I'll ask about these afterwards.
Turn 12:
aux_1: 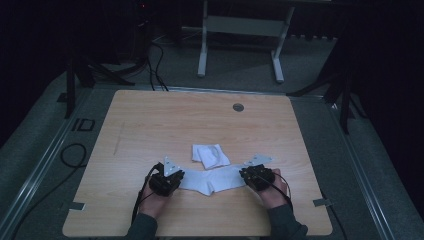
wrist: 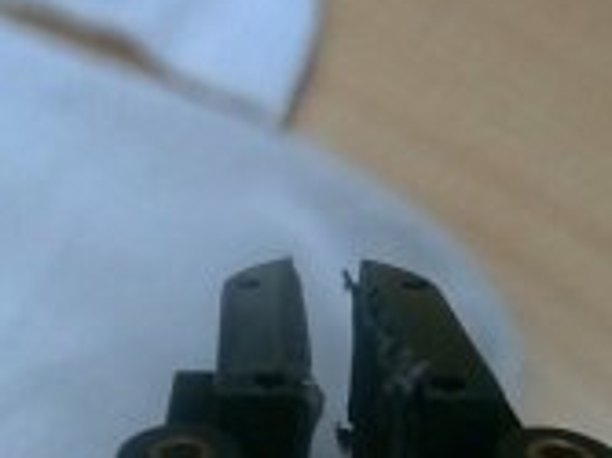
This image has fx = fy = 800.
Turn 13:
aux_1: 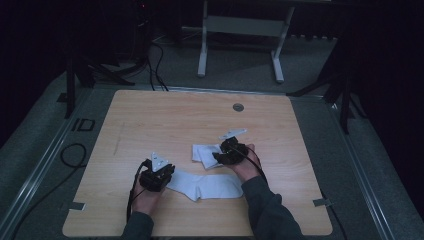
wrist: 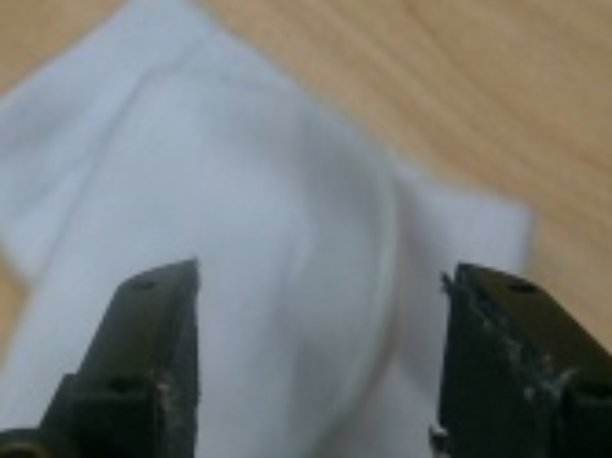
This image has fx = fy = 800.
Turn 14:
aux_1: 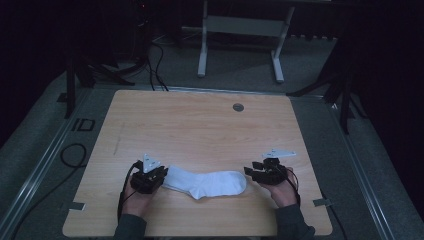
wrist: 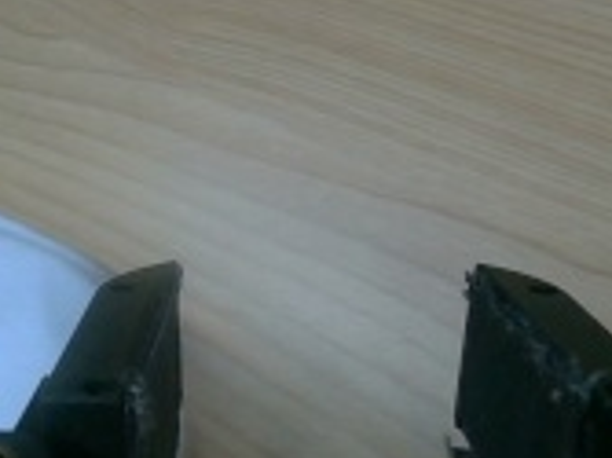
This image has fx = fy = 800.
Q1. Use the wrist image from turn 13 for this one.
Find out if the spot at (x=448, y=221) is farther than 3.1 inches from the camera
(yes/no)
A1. Yes.

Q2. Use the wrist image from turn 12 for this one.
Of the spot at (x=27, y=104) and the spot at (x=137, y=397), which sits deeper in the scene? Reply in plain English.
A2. The spot at (x=27, y=104) is further.

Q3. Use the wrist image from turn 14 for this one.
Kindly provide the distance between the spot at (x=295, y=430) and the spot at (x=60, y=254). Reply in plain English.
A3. They're about 3 inches apart.

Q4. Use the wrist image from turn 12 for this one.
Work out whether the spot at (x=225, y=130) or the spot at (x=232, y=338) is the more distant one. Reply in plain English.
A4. The spot at (x=225, y=130) is deeper.

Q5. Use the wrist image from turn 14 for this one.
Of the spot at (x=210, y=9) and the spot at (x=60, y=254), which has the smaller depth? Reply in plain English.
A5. That's the spot at (x=60, y=254).

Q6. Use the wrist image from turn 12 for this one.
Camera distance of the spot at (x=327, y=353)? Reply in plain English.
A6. About 5 inches from the camera.

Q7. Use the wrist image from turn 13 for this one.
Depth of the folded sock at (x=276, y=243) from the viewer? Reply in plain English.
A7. Close to 6 inches.

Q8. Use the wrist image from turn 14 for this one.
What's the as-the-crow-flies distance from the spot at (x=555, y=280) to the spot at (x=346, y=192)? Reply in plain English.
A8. approx 2 inches

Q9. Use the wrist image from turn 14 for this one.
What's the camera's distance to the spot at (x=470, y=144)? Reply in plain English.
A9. About 7 inches from the camera.

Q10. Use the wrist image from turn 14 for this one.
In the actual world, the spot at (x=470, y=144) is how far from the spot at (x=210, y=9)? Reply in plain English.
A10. Close to 3 inches.

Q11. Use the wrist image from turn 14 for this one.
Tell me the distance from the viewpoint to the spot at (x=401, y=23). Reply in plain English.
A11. Depth: 8 inches.

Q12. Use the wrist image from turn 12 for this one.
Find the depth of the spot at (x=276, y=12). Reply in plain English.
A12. Looks like 7 inches.

